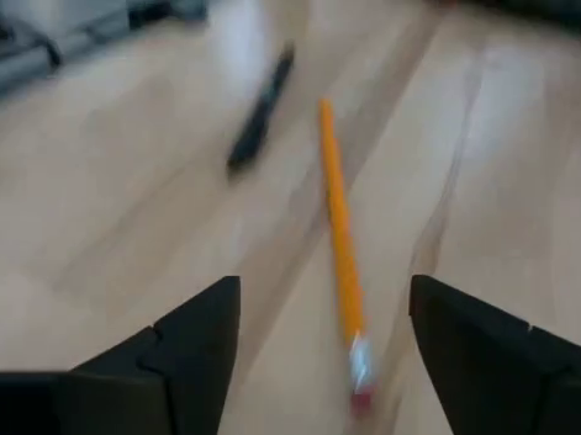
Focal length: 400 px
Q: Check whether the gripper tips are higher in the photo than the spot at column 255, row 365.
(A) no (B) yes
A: B
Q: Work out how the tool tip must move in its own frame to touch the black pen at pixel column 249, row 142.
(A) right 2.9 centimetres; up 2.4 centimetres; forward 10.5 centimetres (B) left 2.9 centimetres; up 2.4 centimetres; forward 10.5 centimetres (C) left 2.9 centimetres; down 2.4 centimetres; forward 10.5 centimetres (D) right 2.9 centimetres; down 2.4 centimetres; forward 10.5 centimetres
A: B
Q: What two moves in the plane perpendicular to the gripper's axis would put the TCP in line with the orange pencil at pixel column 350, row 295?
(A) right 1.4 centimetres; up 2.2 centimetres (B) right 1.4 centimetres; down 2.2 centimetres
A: B
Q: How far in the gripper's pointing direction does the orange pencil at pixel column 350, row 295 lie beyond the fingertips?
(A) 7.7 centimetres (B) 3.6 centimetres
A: B
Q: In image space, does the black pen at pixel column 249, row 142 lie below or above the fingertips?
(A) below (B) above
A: B
